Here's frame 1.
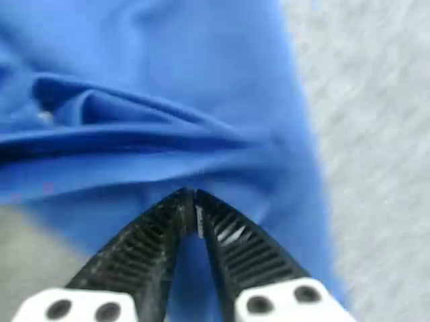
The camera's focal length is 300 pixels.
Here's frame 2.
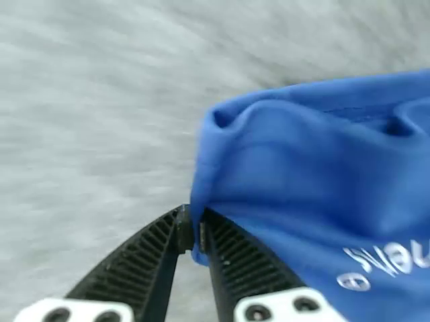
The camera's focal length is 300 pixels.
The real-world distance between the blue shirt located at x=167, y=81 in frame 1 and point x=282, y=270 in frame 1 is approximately 8.9cm.
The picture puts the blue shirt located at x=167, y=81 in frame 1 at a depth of 13.2cm.
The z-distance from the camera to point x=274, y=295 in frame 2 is 7.5cm.
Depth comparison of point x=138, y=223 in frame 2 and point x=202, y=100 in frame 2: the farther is point x=138, y=223 in frame 2.
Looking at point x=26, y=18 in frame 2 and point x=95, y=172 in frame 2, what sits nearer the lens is point x=26, y=18 in frame 2.
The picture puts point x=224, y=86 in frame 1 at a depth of 13.7cm.
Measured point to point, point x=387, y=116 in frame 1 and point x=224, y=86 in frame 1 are 10.3cm apart.
